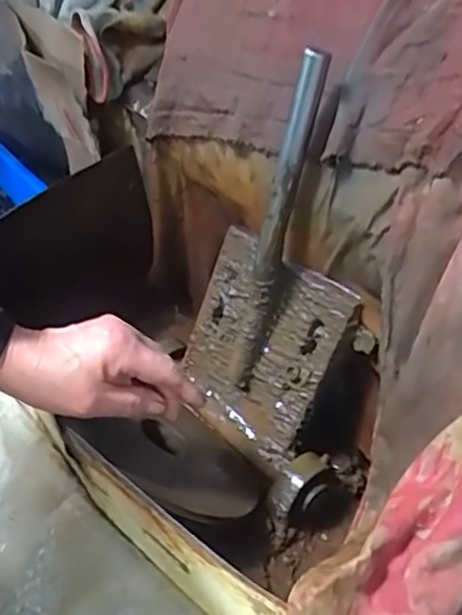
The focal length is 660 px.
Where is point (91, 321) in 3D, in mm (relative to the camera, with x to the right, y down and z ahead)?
(-96, 10, 448)

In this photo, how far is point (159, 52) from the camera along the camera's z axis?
730mm

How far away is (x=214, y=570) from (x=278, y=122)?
332 millimetres

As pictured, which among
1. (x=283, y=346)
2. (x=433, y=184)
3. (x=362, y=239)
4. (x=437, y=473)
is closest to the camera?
(x=437, y=473)

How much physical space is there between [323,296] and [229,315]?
10.9 cm

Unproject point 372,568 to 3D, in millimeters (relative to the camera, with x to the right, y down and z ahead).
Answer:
(82, 150, 368)

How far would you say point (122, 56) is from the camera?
734mm

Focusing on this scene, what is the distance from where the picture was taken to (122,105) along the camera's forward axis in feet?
2.428

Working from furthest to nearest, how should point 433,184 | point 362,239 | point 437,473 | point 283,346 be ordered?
1. point 283,346
2. point 362,239
3. point 433,184
4. point 437,473

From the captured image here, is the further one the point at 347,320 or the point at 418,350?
the point at 347,320

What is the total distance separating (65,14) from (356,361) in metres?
0.502

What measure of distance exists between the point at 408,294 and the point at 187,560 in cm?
24.6

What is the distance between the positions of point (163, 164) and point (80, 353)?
0.310 metres

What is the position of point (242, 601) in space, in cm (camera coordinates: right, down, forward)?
(0.7, 17.5, 37.5)

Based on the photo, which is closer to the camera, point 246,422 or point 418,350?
point 418,350

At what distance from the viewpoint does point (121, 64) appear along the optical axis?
2.407 feet

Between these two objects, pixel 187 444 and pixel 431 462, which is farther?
pixel 187 444

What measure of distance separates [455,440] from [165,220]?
449 millimetres

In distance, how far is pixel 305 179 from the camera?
0.538m

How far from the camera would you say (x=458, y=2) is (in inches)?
18.58

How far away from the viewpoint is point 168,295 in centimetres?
81.2

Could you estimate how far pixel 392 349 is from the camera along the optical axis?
0.499 m

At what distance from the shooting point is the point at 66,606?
19.80 inches
